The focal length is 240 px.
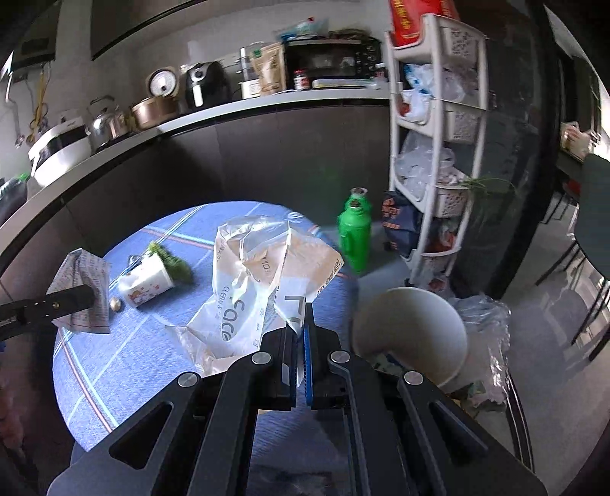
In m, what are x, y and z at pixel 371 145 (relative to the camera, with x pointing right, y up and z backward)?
(0.368, 0.562, -1.058)

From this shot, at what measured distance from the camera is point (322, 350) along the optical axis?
8.8cm

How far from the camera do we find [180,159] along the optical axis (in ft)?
3.460

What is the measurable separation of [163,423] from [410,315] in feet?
1.510

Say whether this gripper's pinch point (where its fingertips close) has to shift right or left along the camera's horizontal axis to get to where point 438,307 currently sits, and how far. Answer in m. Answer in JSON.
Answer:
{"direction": "right", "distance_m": 0.254}

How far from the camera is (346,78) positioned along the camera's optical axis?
100.4 cm

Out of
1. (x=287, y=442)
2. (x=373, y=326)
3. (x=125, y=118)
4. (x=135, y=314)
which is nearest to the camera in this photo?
(x=287, y=442)

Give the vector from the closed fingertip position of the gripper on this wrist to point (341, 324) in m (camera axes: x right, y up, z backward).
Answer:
(0.047, -0.040, -0.124)

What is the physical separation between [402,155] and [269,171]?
65.5 cm

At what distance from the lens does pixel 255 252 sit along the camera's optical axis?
145mm

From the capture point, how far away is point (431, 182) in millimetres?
662

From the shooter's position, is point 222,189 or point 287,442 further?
point 222,189

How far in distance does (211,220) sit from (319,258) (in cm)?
40.7

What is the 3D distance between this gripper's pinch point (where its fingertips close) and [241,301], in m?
0.048

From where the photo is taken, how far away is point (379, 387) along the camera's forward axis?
6.2 centimetres

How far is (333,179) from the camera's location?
117.3 centimetres

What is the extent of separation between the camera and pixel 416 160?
0.815 meters

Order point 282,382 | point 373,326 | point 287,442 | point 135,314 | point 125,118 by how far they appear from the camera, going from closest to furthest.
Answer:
point 282,382, point 287,442, point 135,314, point 373,326, point 125,118

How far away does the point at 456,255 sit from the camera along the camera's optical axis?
0.860m

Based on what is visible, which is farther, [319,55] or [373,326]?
[319,55]

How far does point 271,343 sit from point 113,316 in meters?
0.362

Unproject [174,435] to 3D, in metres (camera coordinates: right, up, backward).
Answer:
(-0.033, -0.047, -0.042)

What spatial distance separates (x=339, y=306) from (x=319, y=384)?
20.6cm

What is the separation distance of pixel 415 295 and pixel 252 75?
1.369 m

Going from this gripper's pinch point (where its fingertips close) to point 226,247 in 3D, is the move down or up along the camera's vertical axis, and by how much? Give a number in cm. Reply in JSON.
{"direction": "up", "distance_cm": 4.3}

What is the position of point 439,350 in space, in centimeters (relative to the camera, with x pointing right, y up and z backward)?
(27.3, -18.0, -36.8)

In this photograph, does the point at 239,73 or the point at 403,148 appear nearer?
the point at 403,148
